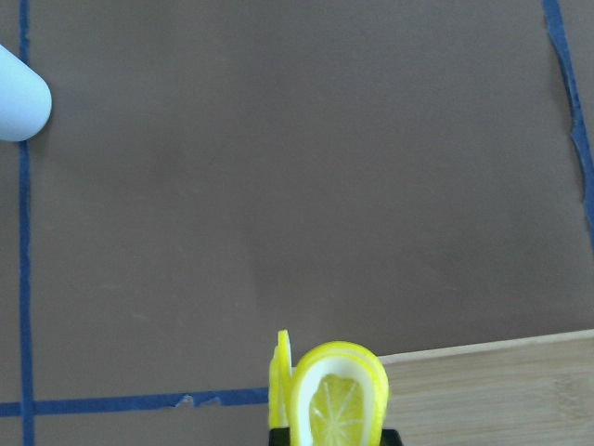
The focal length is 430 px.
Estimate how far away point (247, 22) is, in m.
0.319
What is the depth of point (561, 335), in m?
0.245
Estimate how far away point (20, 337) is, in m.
0.321
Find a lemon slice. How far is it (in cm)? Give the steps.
Position in the image: (339, 383)
Endpoints: (291, 393), (388, 393)
Size in pixels = 388 - 291 = 97 px
Actual size ≈ 3.2 cm
Distance = focal length * actual size / size in pixels = 430 * 3.2 / 97 = 14.2 cm
